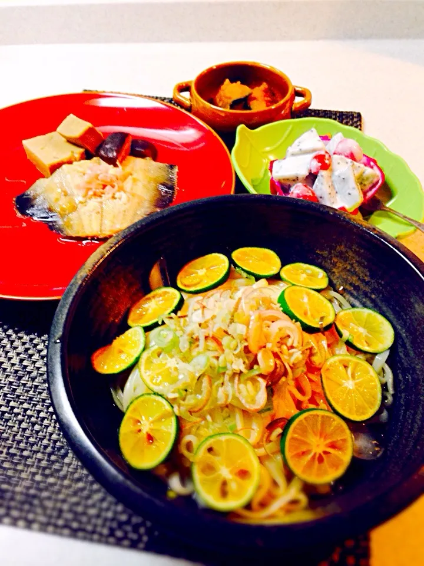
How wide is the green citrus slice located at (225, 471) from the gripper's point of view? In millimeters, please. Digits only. 41
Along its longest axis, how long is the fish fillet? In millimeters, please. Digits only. 133
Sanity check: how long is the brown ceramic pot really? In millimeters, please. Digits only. 123
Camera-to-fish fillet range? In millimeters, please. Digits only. 451
